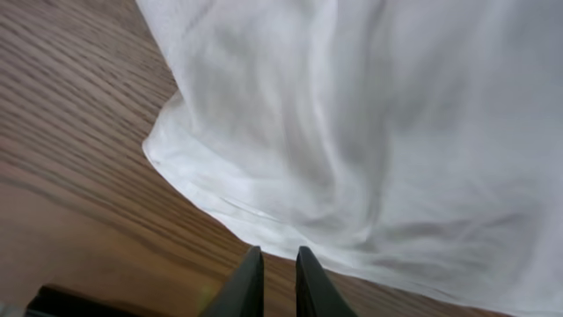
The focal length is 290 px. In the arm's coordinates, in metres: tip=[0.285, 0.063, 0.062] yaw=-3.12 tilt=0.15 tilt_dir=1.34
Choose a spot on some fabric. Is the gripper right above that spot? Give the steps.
Fabric: pixel (356, 135)
Where the gripper would land: (286, 147)
Gap right in the picture ≈ 0.037 m
Gap up in the picture ≈ 0.008 m
Picture right, in the arm's axes = (cos(yaw), sin(yaw)) = (cos(-3.12), sin(-3.12)) = (-1.000, -0.022)
Picture up, in the arm's axes = (-sin(yaw), cos(yaw)) = (0.022, -1.000)
Move = gap right × picture right + gap up × picture up = 0.037 × (-1.000, -0.022) + 0.008 × (0.022, -1.000) = (-0.037, -0.009) m
Goal = tip + move = (0.285, 0.063) + (-0.037, -0.009) = (0.248, 0.054) m
Length of the move = √((-0.037)² + (-0.009)²) = 0.038 m
Lined up (within 0.02 m)? 0.038 ≥ 0.02, so no
